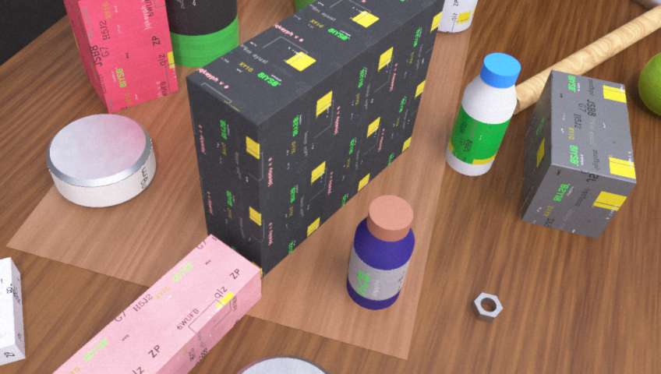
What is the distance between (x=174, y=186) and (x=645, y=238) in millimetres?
417

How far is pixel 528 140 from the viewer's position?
0.578m

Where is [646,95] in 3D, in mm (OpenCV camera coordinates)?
(326, -95, 618)

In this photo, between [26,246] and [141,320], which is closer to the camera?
[141,320]

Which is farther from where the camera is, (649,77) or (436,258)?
(649,77)

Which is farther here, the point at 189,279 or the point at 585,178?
the point at 585,178

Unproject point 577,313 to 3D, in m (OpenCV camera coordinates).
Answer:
(0.195, 0.100, 0.472)

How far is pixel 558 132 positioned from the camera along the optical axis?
0.497m

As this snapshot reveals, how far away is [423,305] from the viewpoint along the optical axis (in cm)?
46.7

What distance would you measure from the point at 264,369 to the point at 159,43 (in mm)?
323

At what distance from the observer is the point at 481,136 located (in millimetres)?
521

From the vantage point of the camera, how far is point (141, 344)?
0.385 metres

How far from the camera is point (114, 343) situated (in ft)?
1.260

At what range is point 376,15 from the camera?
424mm

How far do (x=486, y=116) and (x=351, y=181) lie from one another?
0.415ft

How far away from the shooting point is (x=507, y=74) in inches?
18.94

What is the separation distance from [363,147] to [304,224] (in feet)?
0.260
